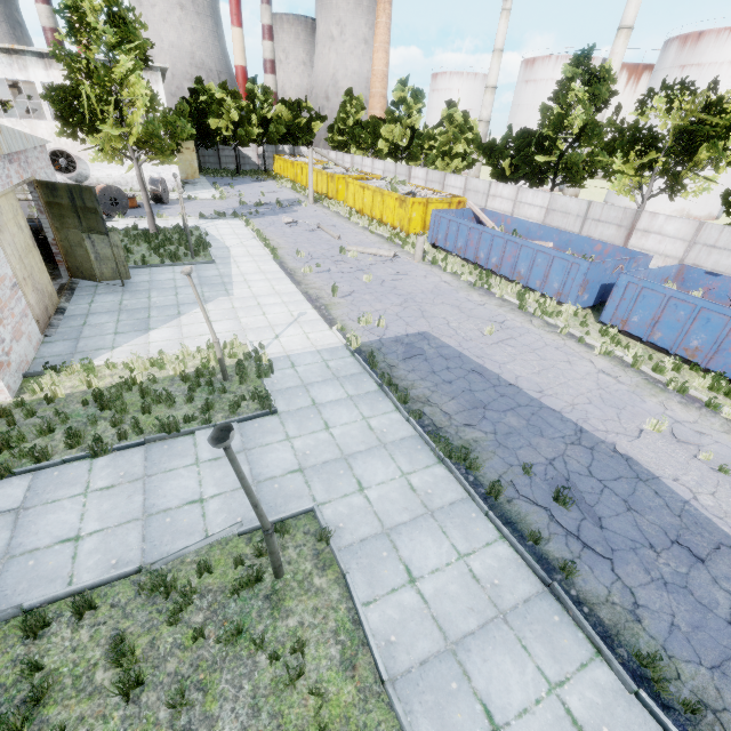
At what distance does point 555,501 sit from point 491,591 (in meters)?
2.60

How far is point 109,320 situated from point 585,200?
25.3 meters

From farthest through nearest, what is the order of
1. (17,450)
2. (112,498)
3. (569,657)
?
(17,450) → (112,498) → (569,657)

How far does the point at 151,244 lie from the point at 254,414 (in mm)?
16211

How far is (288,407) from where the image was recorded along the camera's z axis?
9.67 m

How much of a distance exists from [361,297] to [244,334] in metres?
5.73

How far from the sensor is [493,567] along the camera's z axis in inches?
251

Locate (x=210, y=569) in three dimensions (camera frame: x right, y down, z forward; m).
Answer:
(-2.49, 3.28, 5.88)

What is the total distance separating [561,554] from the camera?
6660mm

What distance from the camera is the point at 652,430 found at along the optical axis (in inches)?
384

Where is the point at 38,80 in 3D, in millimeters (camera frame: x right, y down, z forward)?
(-25852, -22513, 28875)

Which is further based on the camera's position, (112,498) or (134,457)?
(134,457)

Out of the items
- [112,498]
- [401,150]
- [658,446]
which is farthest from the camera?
[401,150]

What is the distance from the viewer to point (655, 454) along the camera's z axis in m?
8.99

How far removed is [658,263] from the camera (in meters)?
19.1

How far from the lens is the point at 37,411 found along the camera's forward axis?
8820 mm

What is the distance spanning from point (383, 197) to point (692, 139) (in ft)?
63.2

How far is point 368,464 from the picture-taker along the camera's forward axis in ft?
26.8

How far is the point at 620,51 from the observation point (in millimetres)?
44969

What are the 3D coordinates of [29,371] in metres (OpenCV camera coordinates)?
(-9.22, 0.17, 10.02)

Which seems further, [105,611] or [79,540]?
[79,540]

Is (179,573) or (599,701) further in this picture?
(179,573)

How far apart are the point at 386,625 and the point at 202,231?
81.7 ft
